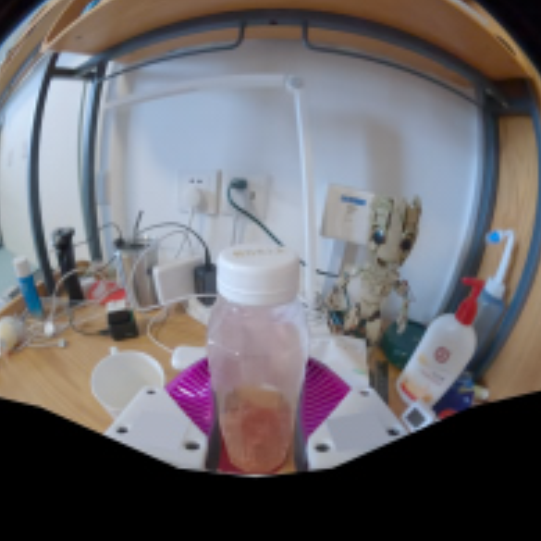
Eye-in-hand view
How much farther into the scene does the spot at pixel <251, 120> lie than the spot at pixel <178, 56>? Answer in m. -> 0.12
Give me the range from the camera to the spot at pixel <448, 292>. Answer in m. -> 0.42
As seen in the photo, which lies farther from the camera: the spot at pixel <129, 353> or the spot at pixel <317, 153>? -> spot at pixel <317, 153>
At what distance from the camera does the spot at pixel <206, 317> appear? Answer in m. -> 0.39
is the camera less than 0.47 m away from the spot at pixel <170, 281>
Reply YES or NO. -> YES
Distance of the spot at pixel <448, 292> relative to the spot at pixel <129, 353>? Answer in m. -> 0.57
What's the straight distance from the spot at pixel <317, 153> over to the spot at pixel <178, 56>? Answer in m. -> 0.28
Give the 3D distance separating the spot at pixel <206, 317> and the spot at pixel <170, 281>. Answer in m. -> 0.08
